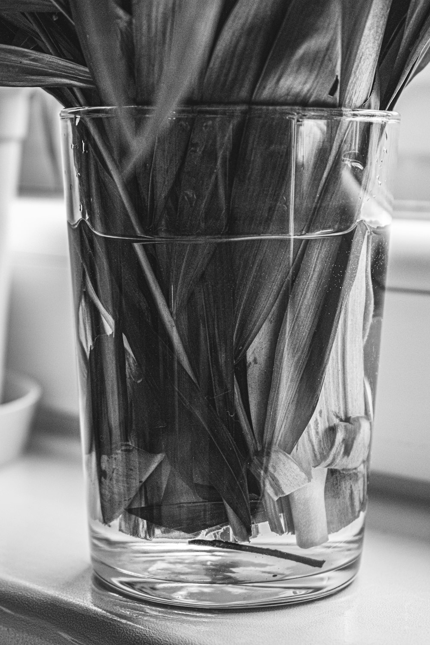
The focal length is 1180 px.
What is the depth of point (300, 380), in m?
0.308
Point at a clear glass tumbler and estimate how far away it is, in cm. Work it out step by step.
Location: (227, 345)
Edges: (223, 605), (231, 109)
Apparent size = √((231 − 223)² + (605 − 109)²) = 496 px
Actual size ≈ 12.8 cm
Depth = focal length × actual size ÷ apparent size = 1180 × 12.8 ÷ 496 = 30.5 cm
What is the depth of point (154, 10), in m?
0.282
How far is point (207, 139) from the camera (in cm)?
29.0
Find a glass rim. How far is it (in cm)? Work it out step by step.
Location: (240, 108)
Edges: (62, 111), (397, 113)
Apparent size = √((397 − 62)² + (113 − 111)²) = 335 px
Actual size ≈ 8.3 cm
Depth = focal length × actual size ÷ apparent size = 1180 × 8.3 ÷ 335 = 29.2 cm
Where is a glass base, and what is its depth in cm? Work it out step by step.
Location: (227, 570)
Edges: (95, 572), (356, 568)
Apparent size = √((356 − 95)² + (572 − 568)²) = 261 px
Actual size ≈ 7.0 cm
Depth = focal length × actual size ÷ apparent size = 1180 × 7.0 ÷ 261 = 31.6 cm
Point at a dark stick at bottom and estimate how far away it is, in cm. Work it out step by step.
Location: (258, 551)
Edges: (189, 540), (324, 563)
Apparent size = √((324 − 189)² + (563 − 540)²) = 137 px
Actual size ≈ 3.6 cm
Depth = focal length × actual size ÷ apparent size = 1180 × 3.6 ÷ 137 = 31.0 cm
